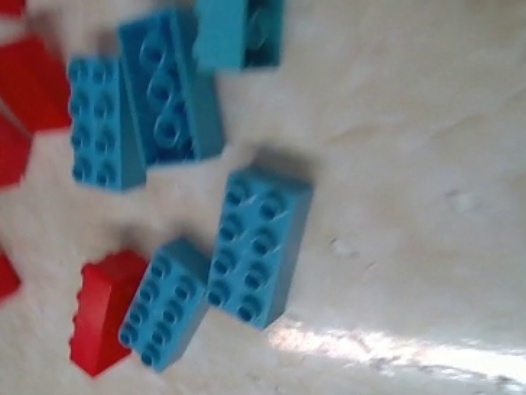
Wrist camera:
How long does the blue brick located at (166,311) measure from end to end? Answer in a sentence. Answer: Tip to tip, the blue brick located at (166,311) measures about 64 mm.
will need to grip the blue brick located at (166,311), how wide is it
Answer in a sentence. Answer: The blue brick located at (166,311) is approximately 33 mm in width.
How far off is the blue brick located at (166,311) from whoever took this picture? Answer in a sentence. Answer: Seen from the camera, the blue brick located at (166,311) lies at a depth of 274 mm.
